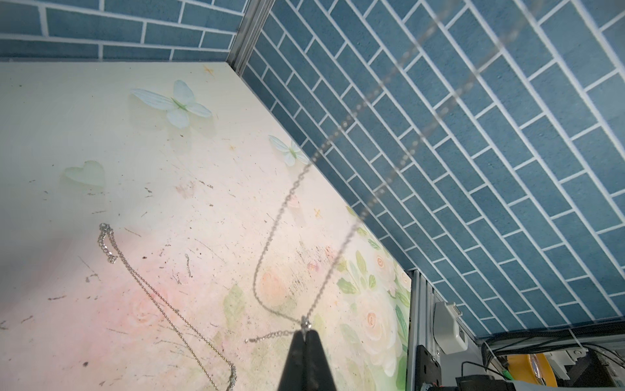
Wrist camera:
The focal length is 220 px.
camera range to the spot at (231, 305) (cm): 27.5
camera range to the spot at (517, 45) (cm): 36.0
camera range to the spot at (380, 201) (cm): 58.7
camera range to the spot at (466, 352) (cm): 58.5
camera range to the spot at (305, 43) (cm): 48.4
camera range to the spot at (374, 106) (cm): 48.7
